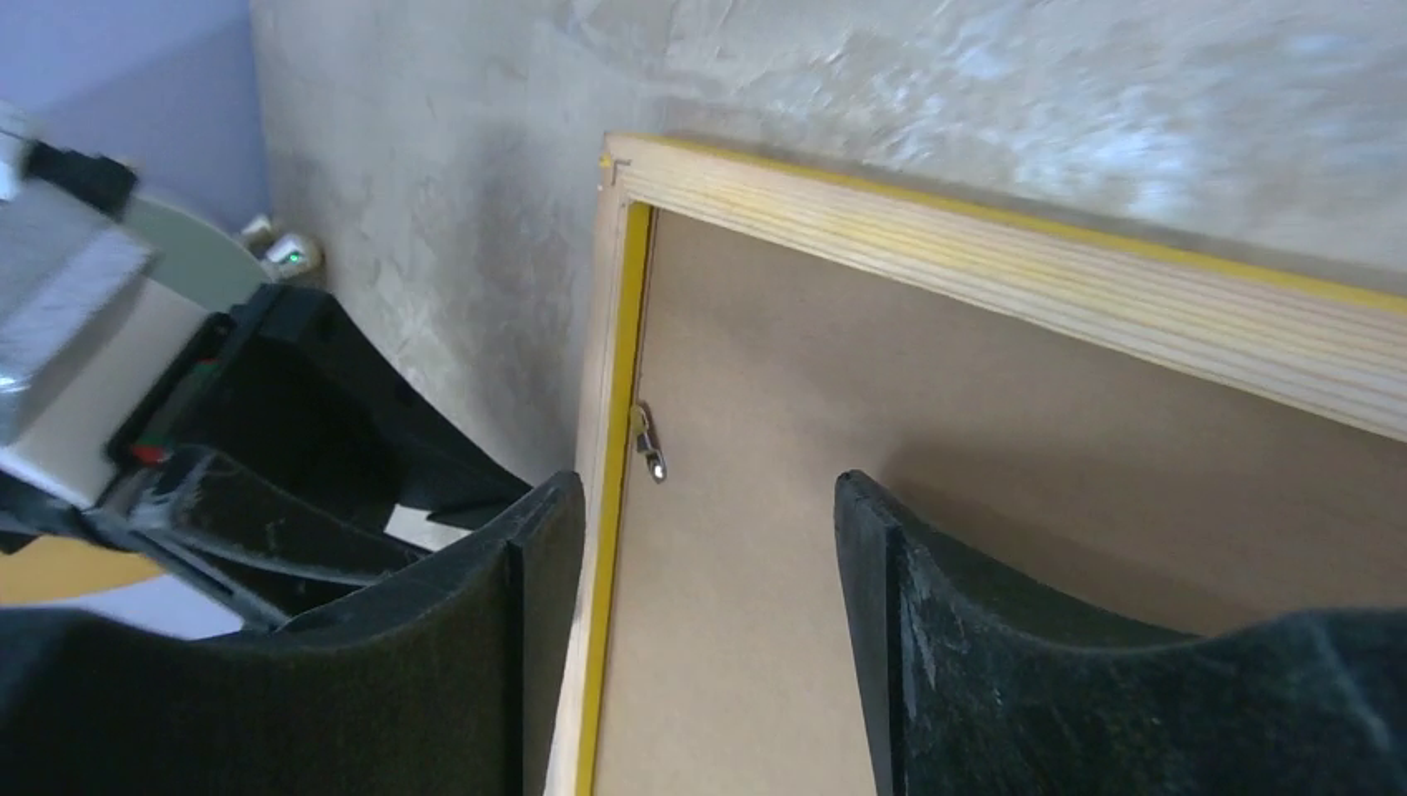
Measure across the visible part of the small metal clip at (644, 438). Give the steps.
True size ~ 2.4 cm
Edge pixels: (634, 405), (659, 483)
Size in the image = sqrt((659 - 634)**2 + (483 - 405)**2) = 82 px
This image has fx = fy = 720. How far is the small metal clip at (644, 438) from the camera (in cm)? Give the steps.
Depth = focal length * true size / size in the image = 720 * 2.4 / 82 = 21.1 cm
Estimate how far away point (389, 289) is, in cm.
37.1
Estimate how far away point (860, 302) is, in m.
0.151
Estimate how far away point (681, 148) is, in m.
0.170
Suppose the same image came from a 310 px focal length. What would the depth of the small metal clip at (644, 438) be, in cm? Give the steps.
Depth = focal length * true size / size in the image = 310 * 2.4 / 82 = 9.1 cm
